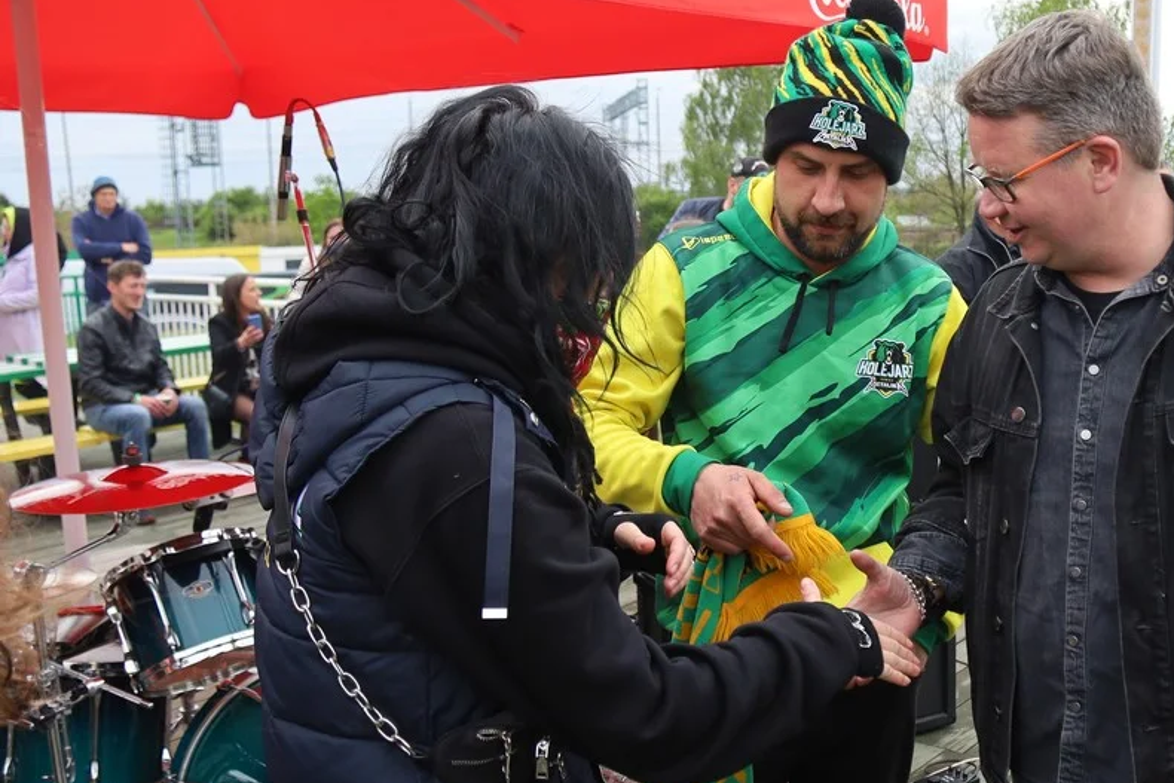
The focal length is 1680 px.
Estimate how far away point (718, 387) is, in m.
2.25
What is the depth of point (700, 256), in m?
2.27
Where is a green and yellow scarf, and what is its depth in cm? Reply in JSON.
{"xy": [702, 620], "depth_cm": 219.8}
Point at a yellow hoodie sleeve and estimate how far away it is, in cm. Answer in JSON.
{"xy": [638, 387], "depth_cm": 226.0}
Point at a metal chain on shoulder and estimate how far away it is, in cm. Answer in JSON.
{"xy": [336, 666], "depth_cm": 167.6}
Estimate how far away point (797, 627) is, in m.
1.86
